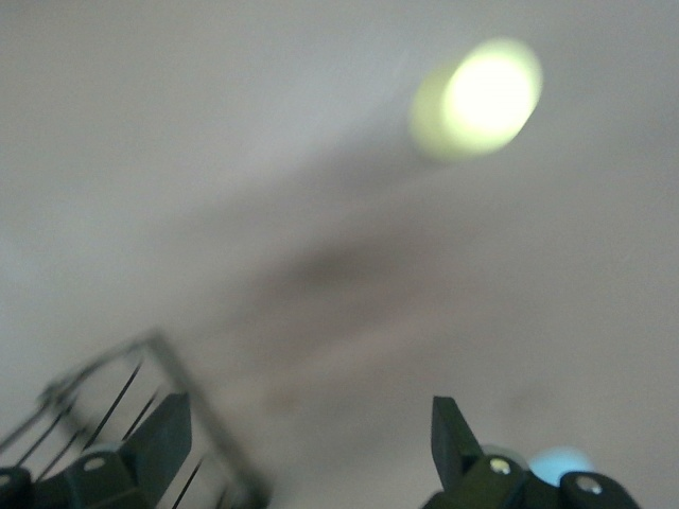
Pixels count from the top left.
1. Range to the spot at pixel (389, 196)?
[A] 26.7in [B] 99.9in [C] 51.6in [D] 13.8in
[D] 13.8in
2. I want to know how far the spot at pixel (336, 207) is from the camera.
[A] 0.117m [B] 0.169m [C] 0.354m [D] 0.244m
[C] 0.354m
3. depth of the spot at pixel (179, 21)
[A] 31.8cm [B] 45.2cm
[A] 31.8cm
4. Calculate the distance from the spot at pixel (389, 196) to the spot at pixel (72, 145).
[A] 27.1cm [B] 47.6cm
[A] 27.1cm
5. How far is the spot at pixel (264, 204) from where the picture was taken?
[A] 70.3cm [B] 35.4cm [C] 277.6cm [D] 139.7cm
[B] 35.4cm
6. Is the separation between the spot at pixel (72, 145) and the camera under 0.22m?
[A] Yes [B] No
[B] No
